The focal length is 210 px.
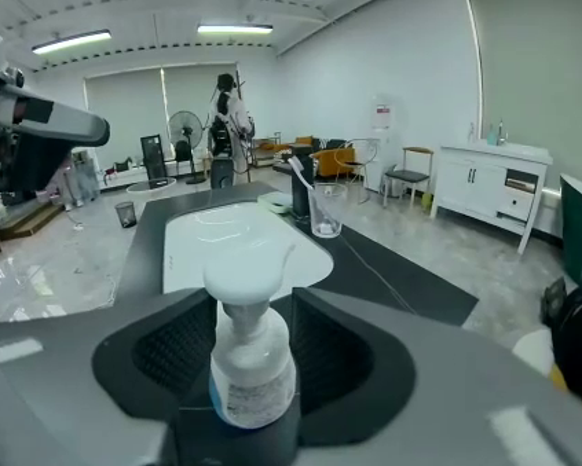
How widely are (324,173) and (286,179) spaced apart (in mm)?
711

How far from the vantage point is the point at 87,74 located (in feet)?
6.590

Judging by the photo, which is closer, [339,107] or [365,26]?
[365,26]

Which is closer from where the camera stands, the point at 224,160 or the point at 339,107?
the point at 224,160

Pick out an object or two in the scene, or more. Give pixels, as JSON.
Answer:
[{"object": "small clear pump bottle", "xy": [253, 380]}]

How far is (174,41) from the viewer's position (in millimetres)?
2352

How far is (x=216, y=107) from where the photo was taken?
1629mm

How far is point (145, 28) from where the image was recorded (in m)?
1.647

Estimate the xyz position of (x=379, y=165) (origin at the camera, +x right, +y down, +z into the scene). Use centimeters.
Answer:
(111.4, -79.0, 246.0)

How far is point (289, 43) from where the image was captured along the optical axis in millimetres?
3030

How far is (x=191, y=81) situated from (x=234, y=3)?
207.4cm

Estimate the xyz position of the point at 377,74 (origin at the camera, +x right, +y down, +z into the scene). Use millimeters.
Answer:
(1246, -1993, 2221)

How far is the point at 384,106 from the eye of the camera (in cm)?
221.3

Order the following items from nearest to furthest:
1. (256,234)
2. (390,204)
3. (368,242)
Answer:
(368,242)
(256,234)
(390,204)

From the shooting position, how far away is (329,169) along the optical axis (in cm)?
299.3

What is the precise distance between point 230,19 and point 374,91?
2480 millimetres

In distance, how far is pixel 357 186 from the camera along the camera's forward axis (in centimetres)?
292.1

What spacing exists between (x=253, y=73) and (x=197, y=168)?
2.383m
